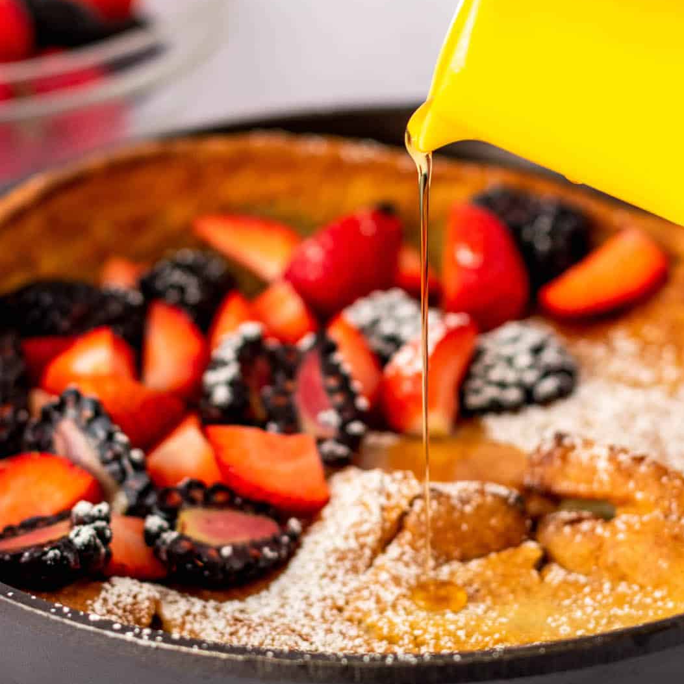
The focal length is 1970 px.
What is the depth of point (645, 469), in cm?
37.1
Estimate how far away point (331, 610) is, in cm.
34.9
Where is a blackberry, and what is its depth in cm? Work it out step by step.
Location: (218, 535)
Edges: (146, 523), (296, 545)
Size in pixels = sqrt((296 - 146)^2 + (545 - 523)^2) = 152 px
Real size: about 2.7 cm
Depth = focal length * real size / size in pixels = 1970 * 2.7 / 152 = 35.0 cm
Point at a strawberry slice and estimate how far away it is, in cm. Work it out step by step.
Location: (607, 277)
Edges: (543, 309), (662, 250)
Size in pixels = sqrt((662 - 543)^2 + (309 - 250)^2) = 133 px
Real size: about 3.0 cm
Depth = focal length * real size / size in pixels = 1970 * 3.0 / 133 = 44.4 cm
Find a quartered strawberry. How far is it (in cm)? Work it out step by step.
Location: (482, 268)
Edges: (464, 203), (498, 326)
Size in pixels = sqrt((498 - 464)^2 + (326 - 203)^2) = 128 px
Real size: about 2.8 cm
Depth = focal length * real size / size in pixels = 1970 * 2.8 / 128 = 43.1 cm
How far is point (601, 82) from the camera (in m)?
0.317
